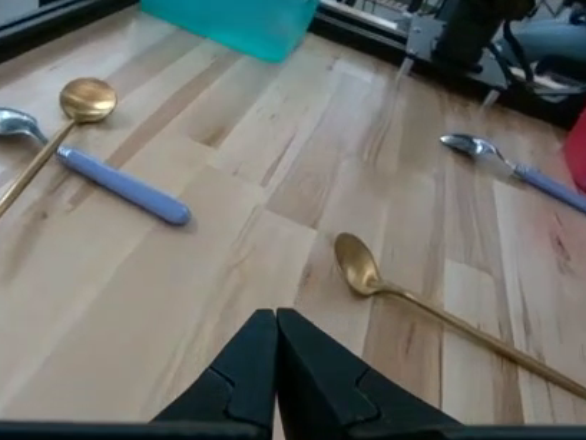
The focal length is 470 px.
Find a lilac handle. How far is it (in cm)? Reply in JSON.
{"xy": [121, 182], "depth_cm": 28.1}
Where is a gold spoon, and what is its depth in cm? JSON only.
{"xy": [356, 261], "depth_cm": 27.0}
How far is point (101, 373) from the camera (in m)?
0.200
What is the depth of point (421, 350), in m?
0.253
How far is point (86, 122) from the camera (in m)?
0.331
